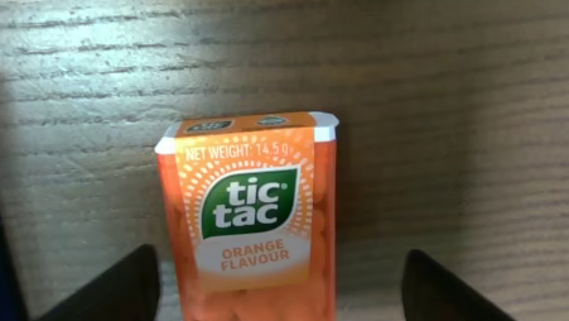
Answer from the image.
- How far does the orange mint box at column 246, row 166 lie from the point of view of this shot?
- Approx. 8.3 cm.
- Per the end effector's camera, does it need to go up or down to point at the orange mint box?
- Up.
